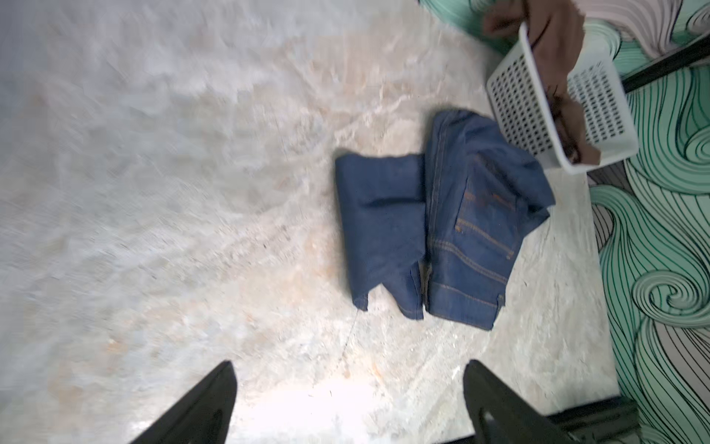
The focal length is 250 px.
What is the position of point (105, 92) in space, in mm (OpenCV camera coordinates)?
(-252, -129, 255)

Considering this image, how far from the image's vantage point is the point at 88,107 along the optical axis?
0.813ft

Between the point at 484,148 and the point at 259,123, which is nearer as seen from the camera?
the point at 259,123

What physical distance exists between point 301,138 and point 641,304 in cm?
84.6

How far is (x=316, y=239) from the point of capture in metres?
0.32

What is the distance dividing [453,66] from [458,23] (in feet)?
0.34

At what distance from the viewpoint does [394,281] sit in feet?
1.10

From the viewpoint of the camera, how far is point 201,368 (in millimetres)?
251

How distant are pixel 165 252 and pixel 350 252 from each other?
0.655 ft

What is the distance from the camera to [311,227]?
322mm

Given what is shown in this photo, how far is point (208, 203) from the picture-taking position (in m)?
0.28

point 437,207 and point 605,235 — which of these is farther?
point 605,235

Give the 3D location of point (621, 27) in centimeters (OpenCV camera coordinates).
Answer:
(56.8, -39.0, 52.2)

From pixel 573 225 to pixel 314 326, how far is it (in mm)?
644

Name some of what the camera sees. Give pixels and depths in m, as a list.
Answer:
- white perforated basket (519,107): 0.460 m

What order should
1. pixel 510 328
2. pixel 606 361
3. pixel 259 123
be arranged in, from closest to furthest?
pixel 259 123 < pixel 510 328 < pixel 606 361

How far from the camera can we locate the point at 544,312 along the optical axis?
1.589 feet

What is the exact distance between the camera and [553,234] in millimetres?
540
